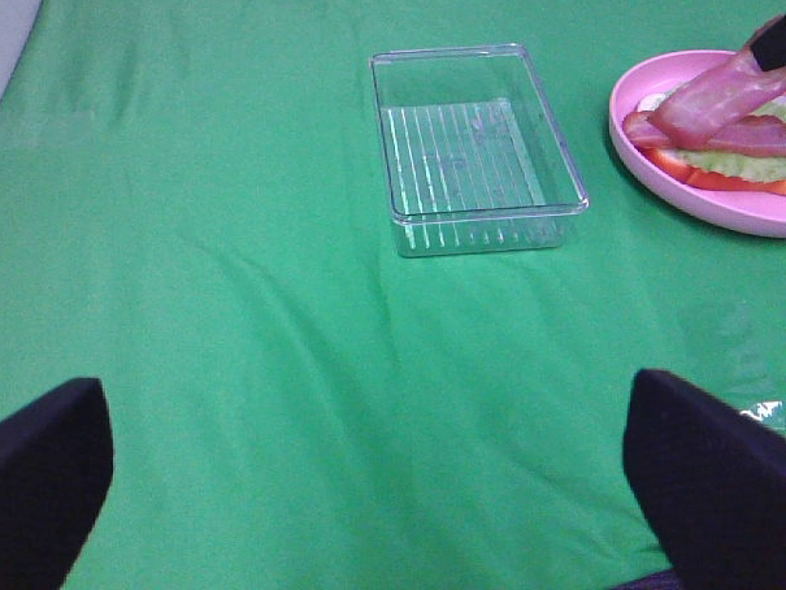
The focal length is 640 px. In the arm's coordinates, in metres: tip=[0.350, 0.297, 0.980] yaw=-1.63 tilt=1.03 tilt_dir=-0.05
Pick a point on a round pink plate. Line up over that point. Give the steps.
Round pink plate: pixel (747, 212)
Going straight down, the gripper lands: below the image
Offset right in the image ≈ 0.267 m
Offset up in the image ≈ 0.246 m
Image right, in the arm's axes = (cos(yaw), sin(yaw)) = (cos(-1.63), sin(-1.63)) = (-0.059, -0.998)
Image up, in the arm's axes = (-sin(yaw), cos(yaw)) = (0.998, -0.059)
Move = offset right × image right + offset up × image up = 0.267 × (-0.059, -0.998) + 0.246 × (0.998, -0.059) = (0.230, -0.281) m
Goal = tip + move = (0.350, 0.297) + (0.230, -0.281) = (0.580, 0.016) m
Distance to move = √(0.230² + (-0.281)²) = 0.363 m
Lined up before moving (within 0.02 m)? 0.363 ≥ 0.02, so no
